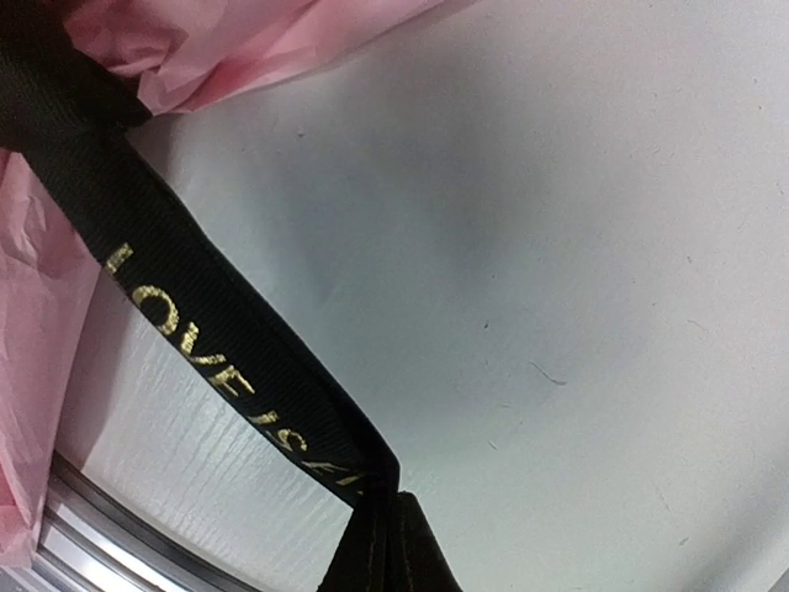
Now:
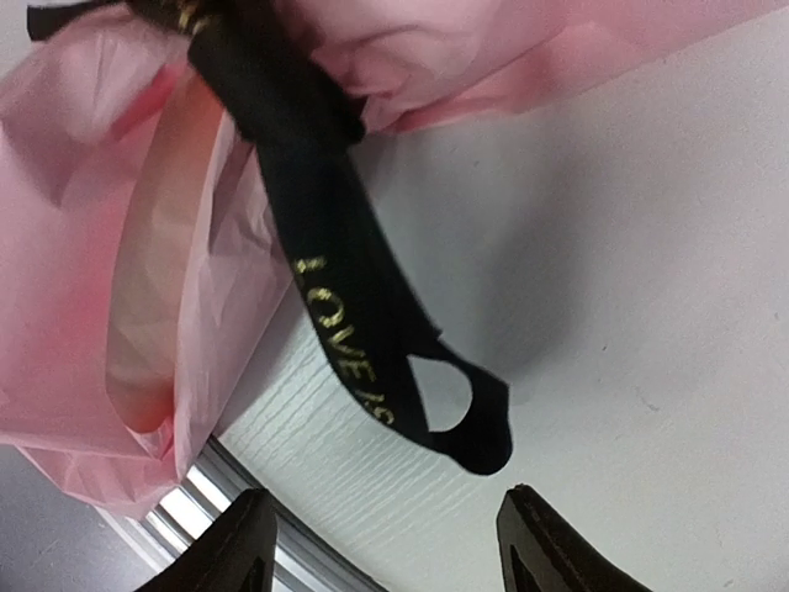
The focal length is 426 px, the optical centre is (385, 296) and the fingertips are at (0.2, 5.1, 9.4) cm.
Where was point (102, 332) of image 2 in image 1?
out of view
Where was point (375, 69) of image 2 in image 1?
[136, 39]
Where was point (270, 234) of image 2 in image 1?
[34, 248]
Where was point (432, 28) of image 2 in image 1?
out of view
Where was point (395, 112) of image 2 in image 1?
[181, 87]
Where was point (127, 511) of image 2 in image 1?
[3, 561]
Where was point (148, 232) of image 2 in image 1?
out of view
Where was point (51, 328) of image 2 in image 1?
out of view
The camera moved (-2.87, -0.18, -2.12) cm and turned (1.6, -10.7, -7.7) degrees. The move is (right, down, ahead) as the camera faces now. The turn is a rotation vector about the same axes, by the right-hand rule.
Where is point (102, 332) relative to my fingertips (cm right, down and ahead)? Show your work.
In image 1: out of view, so can't triangulate
Depth ≈ 10.8 cm
Right of the camera ≈ -8.5 cm
Down from the camera ≈ 1.1 cm
From the fingertips = (right, down, depth) - fingertips = (-8.5, 1.1, 10.8) - (0.2, 5.1, 9.4) = (-8.7, -4.0, 1.4) cm
Is that point where the fingertips would close? no
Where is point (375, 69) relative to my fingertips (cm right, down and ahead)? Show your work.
In image 1: (136, 39)
Lens distortion: too large to triangulate
Depth ≈ 9.7 cm
Right of the camera ≈ -0.3 cm
Down from the camera ≈ -5.7 cm
From the fingertips = (right, down, depth) - fingertips = (-0.3, -5.7, 9.7) - (0.2, 5.1, 9.4) = (-0.5, -10.8, 0.3) cm
Is that point where the fingertips would close? no
